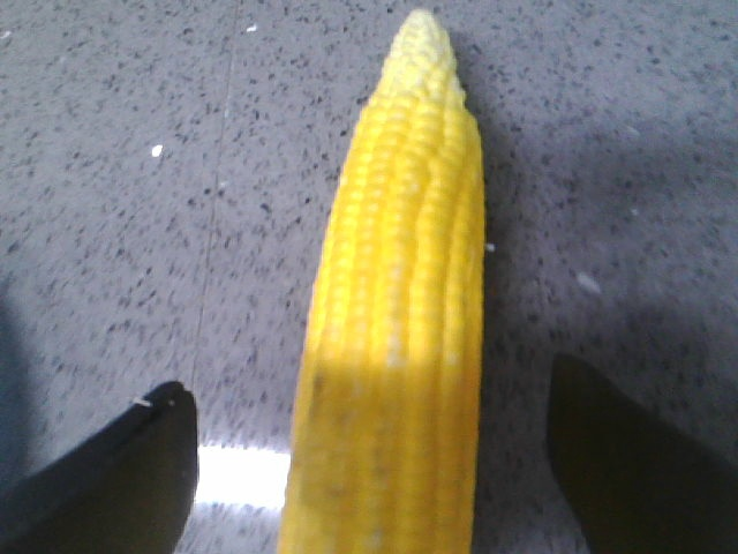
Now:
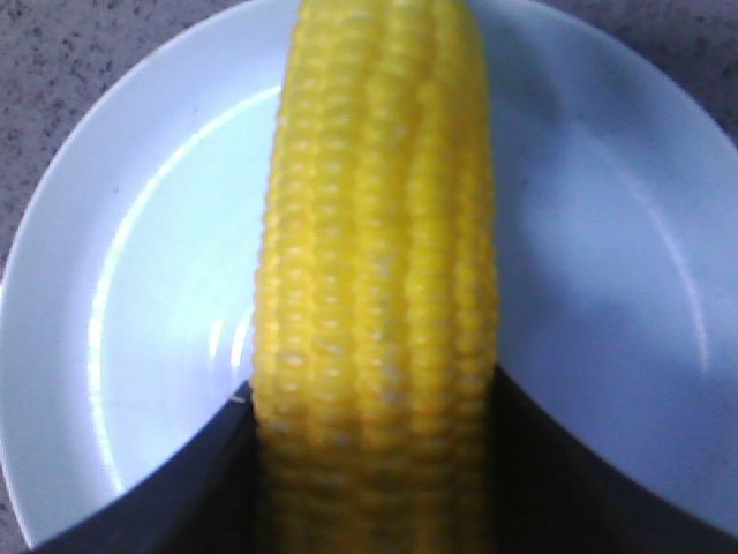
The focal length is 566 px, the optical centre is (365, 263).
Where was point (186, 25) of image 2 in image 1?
out of view
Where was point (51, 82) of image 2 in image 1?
out of view
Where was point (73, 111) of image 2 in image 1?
out of view
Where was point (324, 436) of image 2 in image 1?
moved
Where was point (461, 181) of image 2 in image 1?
moved
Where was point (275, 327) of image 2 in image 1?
moved
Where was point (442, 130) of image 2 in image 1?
moved
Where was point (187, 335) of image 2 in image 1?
out of view
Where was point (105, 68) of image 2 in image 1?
out of view
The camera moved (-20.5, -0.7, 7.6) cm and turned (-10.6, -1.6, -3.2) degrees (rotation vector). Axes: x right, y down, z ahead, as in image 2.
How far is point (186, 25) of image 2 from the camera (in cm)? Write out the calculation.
In image 1: out of view, so can't triangulate
Depth by eye ≈ 15.5 cm
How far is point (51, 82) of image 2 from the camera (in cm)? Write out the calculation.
In image 1: out of view, so can't triangulate
Depth by eye ≈ 16.2 cm
